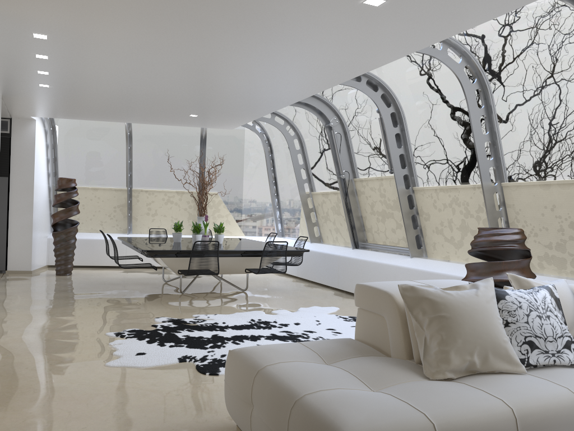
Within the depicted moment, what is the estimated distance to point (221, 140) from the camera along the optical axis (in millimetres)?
10909

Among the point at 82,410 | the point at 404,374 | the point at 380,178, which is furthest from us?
the point at 380,178

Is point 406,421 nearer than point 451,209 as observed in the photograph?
Yes

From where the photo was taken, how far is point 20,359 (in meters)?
4.19

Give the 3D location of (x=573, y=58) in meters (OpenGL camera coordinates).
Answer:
(2.67, 1.46, -4.63)

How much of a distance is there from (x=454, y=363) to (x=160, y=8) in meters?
3.36

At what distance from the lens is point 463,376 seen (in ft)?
8.72

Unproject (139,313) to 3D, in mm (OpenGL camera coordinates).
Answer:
(-1820, -1217, -6149)

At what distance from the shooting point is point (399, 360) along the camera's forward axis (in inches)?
114

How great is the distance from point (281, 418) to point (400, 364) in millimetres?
800

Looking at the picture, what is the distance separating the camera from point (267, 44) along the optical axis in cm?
473

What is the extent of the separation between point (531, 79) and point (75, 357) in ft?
16.8

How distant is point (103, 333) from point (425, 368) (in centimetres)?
365

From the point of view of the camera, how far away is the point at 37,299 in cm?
687

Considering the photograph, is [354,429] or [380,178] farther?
[380,178]

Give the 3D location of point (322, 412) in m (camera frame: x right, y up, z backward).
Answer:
(0.15, -0.83, -2.10)

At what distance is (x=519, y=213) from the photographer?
5.56m

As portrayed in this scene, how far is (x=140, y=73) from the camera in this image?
5906 mm

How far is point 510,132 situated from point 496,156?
1.11 feet

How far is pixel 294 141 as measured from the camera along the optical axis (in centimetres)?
1008

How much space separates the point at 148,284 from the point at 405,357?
20.9ft

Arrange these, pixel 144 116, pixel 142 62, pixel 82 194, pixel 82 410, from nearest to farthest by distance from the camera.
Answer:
pixel 82 410, pixel 142 62, pixel 144 116, pixel 82 194

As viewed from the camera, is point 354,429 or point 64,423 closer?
point 354,429
